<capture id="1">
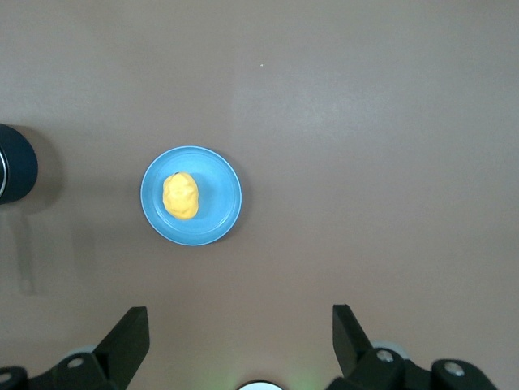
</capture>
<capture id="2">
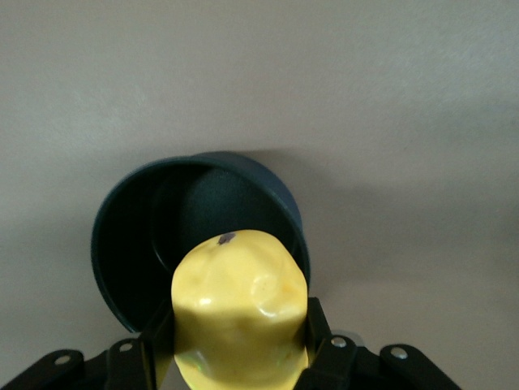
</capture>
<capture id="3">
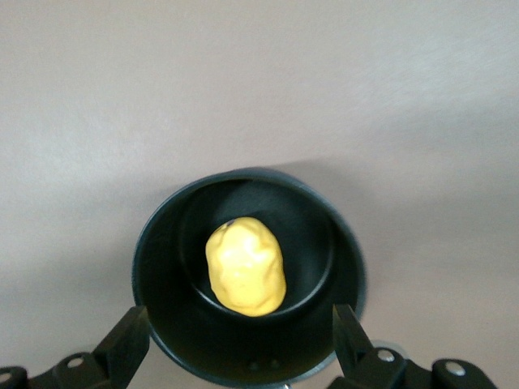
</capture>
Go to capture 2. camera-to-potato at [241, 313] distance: 129 millimeters
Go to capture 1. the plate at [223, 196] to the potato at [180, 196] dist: 88 millimeters
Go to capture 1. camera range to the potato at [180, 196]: 577 millimeters
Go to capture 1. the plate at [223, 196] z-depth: 625 millimeters
